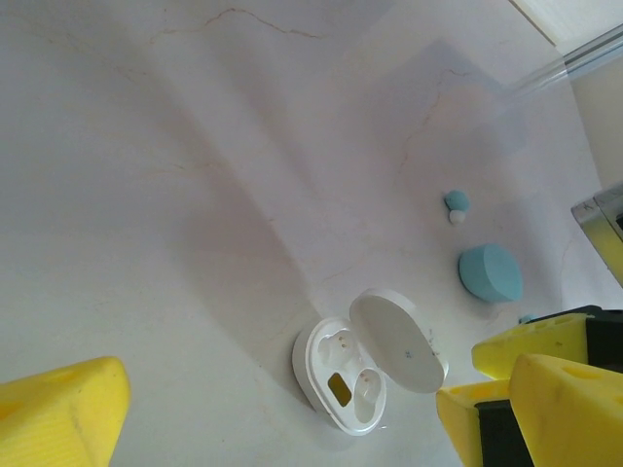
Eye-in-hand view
Q: Which direction in the camera image, right or left, would you advise sending the gripper so it ends up farther from the blue bud? Return JSON.
A: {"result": "left"}
Q: If the gripper moved left, as seen from its wrist camera, would that carry it toward the blue bud? Return JSON.
A: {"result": "no"}
Q: Cutting the print down the middle and keeping only the left piece, would you still have most of the shut blue case at 489,273? Return JSON.
A: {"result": "no"}
